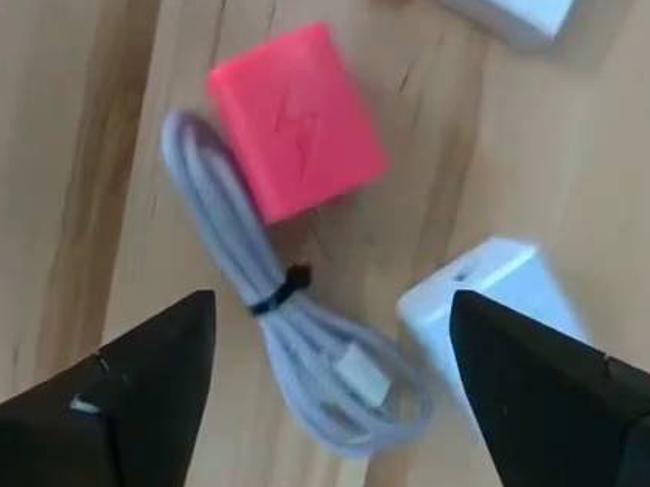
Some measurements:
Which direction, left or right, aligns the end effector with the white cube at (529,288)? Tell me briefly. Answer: Right for the white cube at (529,288).
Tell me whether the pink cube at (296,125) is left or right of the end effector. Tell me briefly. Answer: Left, as far as I can tell.
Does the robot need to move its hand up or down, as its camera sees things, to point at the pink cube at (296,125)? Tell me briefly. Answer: Direction: up.
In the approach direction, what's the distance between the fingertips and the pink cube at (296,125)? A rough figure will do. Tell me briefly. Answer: Still 2 centimeters.
